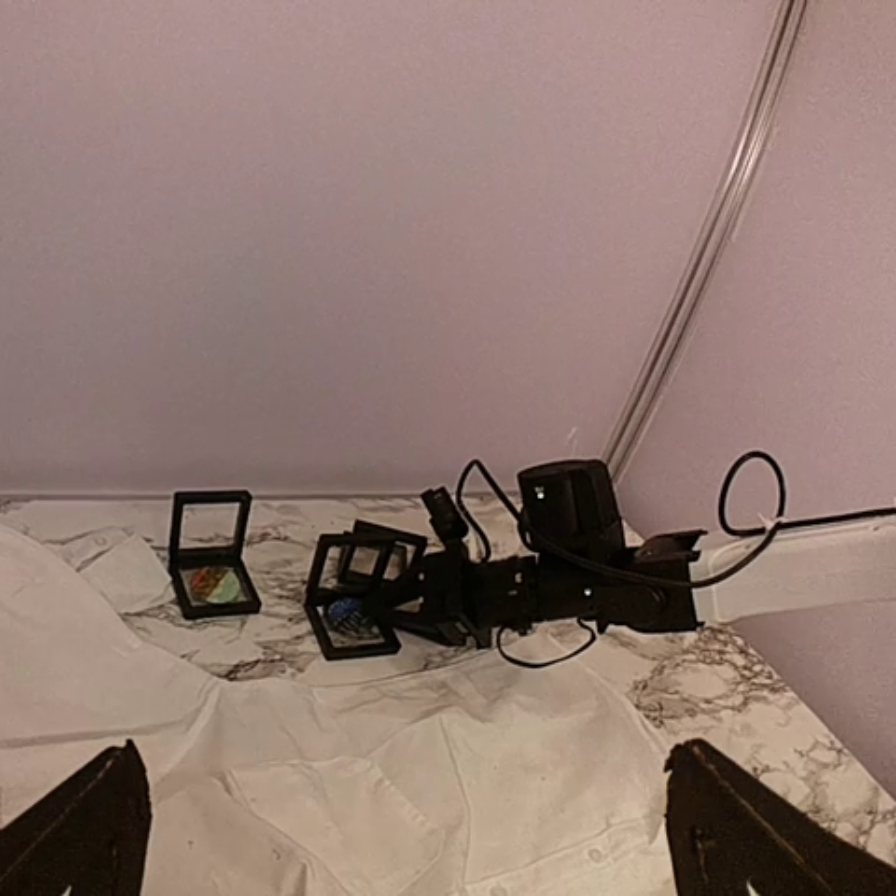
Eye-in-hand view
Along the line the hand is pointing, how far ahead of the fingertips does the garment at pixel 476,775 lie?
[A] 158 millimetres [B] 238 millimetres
B
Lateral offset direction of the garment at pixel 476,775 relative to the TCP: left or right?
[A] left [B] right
B
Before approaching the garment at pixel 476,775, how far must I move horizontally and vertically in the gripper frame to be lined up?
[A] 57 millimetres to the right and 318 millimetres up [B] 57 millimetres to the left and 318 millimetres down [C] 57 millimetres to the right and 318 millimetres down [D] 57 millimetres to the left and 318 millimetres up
C
